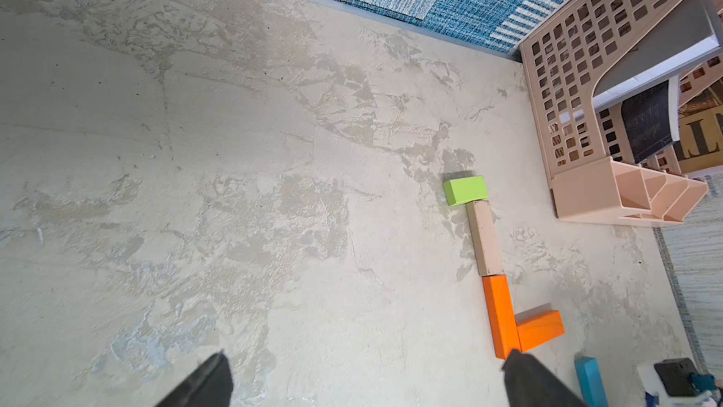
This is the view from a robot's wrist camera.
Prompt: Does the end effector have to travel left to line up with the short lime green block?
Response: no

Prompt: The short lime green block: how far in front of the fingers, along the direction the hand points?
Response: roughly 29.3 cm

